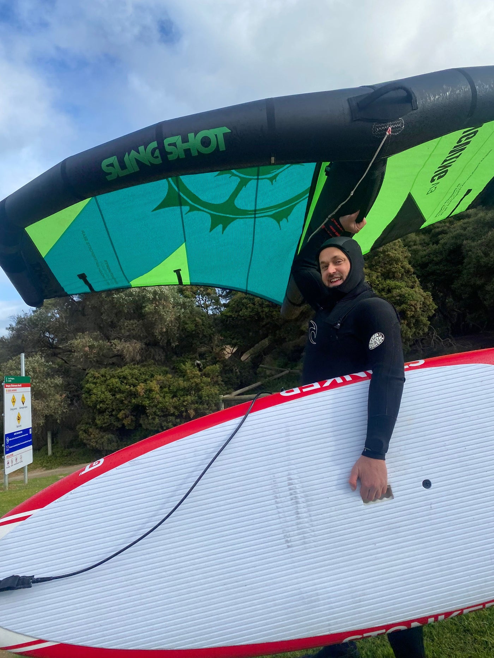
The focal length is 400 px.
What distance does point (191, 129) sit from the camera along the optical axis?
5.65ft

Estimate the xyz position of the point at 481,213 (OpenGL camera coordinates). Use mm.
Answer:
(8050, 3979, -13695)

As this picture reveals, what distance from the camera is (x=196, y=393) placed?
1401 cm

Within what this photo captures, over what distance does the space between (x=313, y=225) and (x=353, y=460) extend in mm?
1762

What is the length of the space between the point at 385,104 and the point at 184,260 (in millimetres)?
1808

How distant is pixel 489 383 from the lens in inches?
72.7

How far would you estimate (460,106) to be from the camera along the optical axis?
5.97ft

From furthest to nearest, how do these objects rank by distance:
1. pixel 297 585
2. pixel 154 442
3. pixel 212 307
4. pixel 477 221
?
pixel 212 307 > pixel 477 221 > pixel 154 442 > pixel 297 585

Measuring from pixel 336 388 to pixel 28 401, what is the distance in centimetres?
747

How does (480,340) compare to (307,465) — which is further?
(480,340)

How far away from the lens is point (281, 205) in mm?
2826

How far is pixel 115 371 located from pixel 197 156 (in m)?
13.6

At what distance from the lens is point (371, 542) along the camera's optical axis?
160 centimetres

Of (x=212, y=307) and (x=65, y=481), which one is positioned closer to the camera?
(x=65, y=481)

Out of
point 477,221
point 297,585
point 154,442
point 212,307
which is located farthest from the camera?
point 212,307

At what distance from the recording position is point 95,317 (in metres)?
16.4

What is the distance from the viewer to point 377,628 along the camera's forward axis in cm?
154

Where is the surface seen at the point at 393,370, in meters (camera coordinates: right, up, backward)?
(0.53, -0.15, -1.45)

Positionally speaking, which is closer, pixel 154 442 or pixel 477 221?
pixel 154 442

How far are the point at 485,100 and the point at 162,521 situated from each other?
2383mm

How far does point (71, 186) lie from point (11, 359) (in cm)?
1661

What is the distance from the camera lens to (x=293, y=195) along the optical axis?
2756 millimetres

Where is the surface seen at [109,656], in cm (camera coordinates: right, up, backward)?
(-55, -131, -160)
